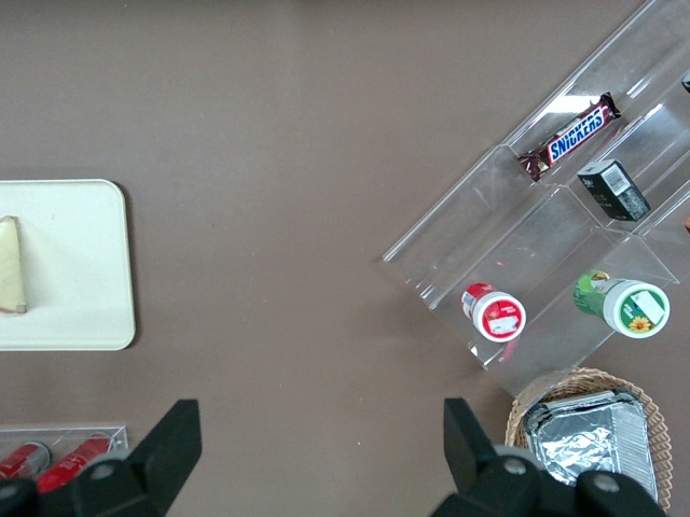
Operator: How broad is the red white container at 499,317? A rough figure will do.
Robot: 46 mm
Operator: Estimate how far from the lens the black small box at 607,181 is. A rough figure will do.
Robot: 460 mm
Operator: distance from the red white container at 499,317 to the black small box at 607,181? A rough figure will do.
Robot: 194 mm
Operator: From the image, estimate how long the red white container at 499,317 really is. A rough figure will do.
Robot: 76 mm
